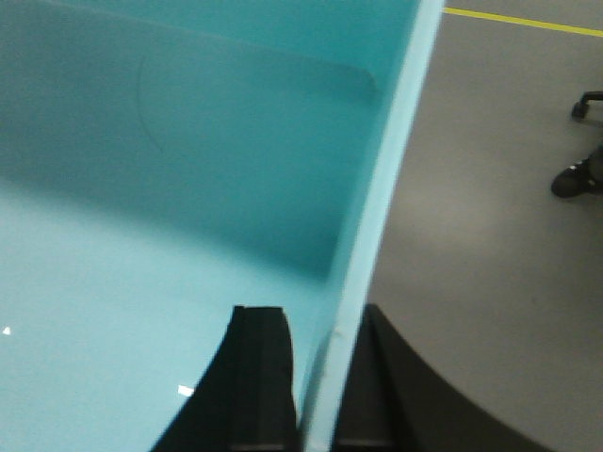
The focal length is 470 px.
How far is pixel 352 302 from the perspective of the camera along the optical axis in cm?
10.3

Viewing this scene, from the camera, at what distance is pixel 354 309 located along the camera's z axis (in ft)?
0.334

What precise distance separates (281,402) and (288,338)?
2.1 cm

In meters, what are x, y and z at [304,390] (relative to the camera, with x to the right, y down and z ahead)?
(0.001, 0.039, 0.100)

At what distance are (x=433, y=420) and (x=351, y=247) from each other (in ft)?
0.161

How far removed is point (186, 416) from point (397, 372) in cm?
3.8

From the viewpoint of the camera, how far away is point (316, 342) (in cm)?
12.9

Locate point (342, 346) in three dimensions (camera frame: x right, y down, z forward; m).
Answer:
(0.009, 0.028, 0.096)

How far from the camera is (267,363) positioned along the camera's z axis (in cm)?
9.3

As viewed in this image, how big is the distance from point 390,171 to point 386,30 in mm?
118

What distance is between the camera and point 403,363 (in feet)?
0.290

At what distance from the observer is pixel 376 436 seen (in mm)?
78

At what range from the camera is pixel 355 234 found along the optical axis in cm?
11.4

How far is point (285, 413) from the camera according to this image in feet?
0.266

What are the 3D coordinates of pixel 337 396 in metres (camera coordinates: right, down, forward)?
(0.007, 0.034, 0.086)

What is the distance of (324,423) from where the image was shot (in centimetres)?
8.2

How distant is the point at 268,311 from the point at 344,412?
3.6 cm
